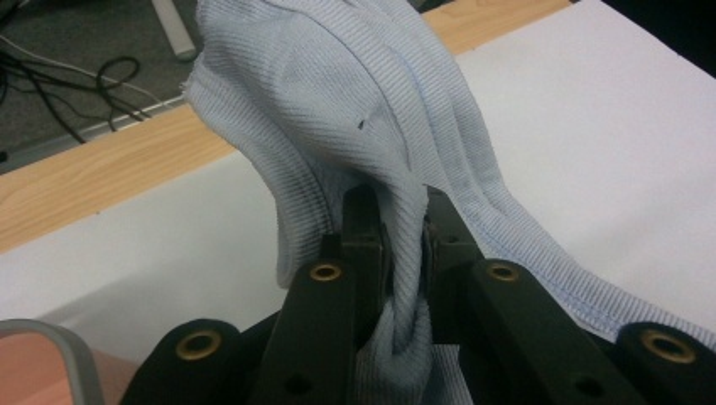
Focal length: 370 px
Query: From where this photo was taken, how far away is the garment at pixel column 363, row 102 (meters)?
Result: Somewhere near 0.107 m.
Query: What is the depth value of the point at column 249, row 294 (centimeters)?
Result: Estimated at 26.9 cm.
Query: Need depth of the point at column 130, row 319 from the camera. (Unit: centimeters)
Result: Depth: 25.8 cm.
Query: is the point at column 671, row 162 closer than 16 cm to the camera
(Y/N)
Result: N
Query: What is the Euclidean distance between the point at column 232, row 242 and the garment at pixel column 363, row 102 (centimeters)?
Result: 21.5 cm
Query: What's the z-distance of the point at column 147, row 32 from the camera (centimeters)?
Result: That's 130.2 cm.
